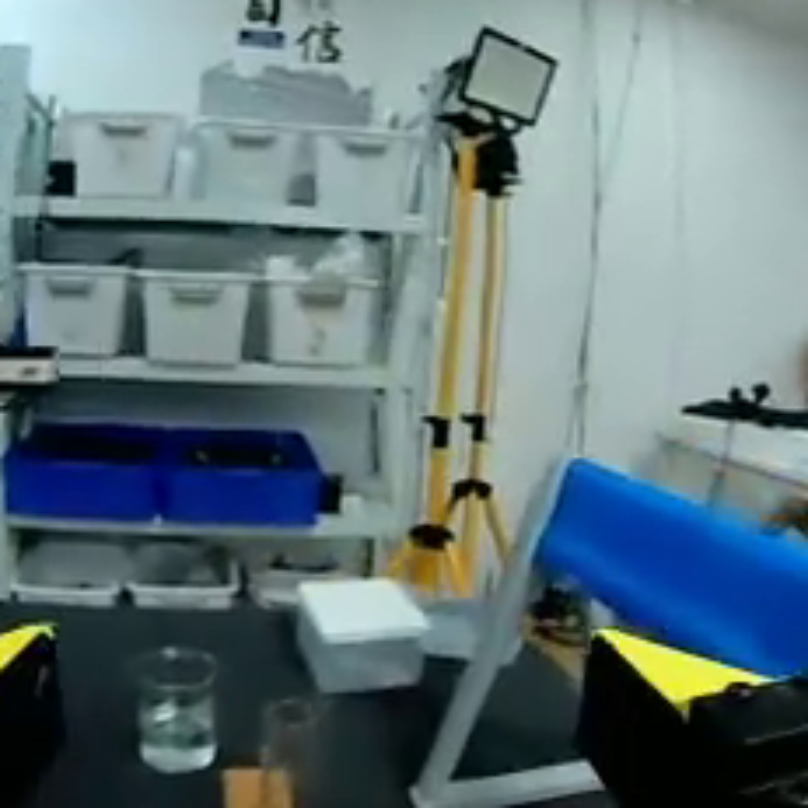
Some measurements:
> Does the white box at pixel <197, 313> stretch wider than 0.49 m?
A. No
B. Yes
A.
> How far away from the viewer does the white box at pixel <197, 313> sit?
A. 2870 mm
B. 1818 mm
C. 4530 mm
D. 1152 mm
B.
